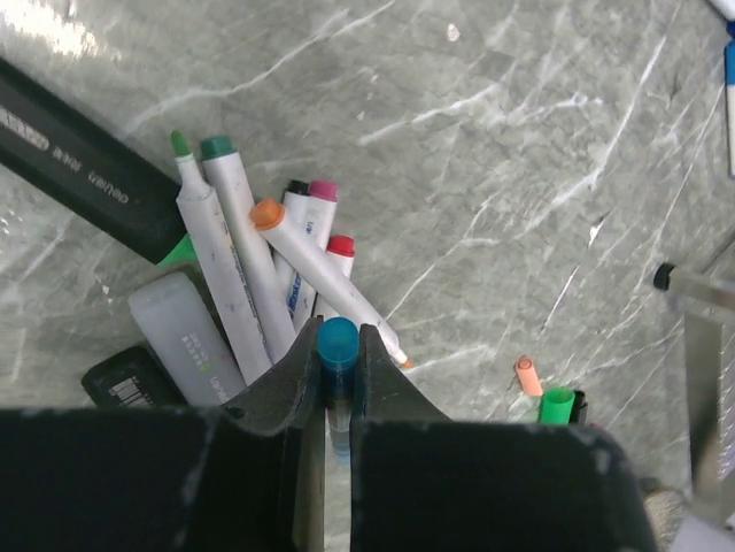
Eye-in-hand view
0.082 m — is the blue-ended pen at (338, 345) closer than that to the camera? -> No
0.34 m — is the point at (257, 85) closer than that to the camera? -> Yes
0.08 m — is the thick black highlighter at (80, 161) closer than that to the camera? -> No
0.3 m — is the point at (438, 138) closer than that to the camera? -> Yes
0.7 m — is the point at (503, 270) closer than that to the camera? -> Yes
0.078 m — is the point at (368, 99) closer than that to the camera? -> No
